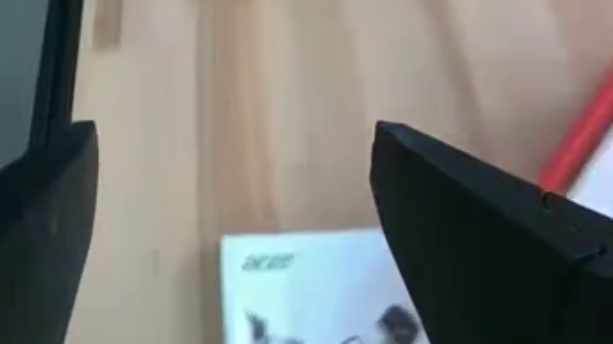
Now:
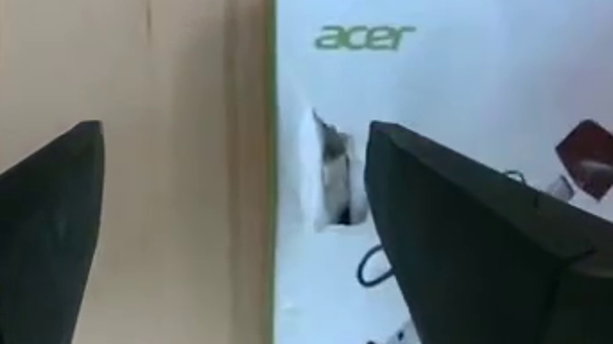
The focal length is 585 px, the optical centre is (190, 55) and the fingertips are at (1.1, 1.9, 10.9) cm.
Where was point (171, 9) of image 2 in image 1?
[169, 255]
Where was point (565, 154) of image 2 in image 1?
[383, 325]
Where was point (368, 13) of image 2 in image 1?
[270, 249]
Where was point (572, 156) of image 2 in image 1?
[388, 326]
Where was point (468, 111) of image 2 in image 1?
[327, 304]
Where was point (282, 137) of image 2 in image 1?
[227, 323]
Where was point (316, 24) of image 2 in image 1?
[242, 256]
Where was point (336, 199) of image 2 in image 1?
out of view
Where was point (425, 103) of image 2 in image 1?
[303, 299]
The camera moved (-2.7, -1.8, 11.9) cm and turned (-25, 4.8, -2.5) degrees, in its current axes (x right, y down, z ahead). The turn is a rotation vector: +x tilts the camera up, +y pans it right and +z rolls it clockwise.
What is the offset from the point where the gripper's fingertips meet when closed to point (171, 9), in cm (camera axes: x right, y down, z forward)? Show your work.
Match in image 1: (169, 255)
Lens distortion: small
Without the rotation = (169, 255) rotated by (25, -4.8, 2.5) degrees = (118, -10)
Parallax in x = 118 - 171 = -53 px
Pixels from centre = 118 - 190 = -72 px
Depth = (focal length * move right - pixels from centre * move ahead) / parallax = (585 * (-2.7) - (-72) * 11.9) / (-53) = (-1579.5 - (-856.8)) / (-53) = -722.7 / (-53) = 13.6 cm
Right of the camera = (x - centre x) * depth / focal length = (171 - 190) * 13.6 / 585 = -0.4 cm
Down from the camera = (y - centre y) * depth / focal length = (9 - 55) * 13.6 / 585 = -1.1 cm
From the fingertips = (right, down, depth) - fingertips = (-0.4, -1.1, 13.6) - (1.1, 1.9, 10.9) = (-1.5, -3.0, 2.7) cm
Is that point where the fingertips would close? no
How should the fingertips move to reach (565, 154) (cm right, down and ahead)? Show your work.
Match in image 1: (383, 325)
Lens distortion: small
Without the rotation = (383, 325) rotated by (25, -4.8, 2.5) degrees = (309, 56)
Parallax in x = 309 - 565 = -256 px
Pixels from centre = 309 - 190 = 119 px
Depth = (focal length * move right - pixels from centre * move ahead) / parallax = (585 * (-2.7) - 119 * 11.9) / (-256) = (-1579.5 - 1416.1) / (-256) = -2995.6 / (-256) = 11.7 cm
Right of the camera = (x - centre x) * depth / focal length = (565 - 190) * 11.7 / 585 = 7.5 cm
Down from the camera = (y - centre y) * depth / focal length = (154 - 55) * 11.7 / 585 = 2.0 cm
From the fingertips = (right, down, depth) - fingertips = (7.5, 2.0, 11.7) - (1.1, 1.9, 10.9) = (6.4, 0.1, 0.8) cm
Is that point where the fingertips would close? no
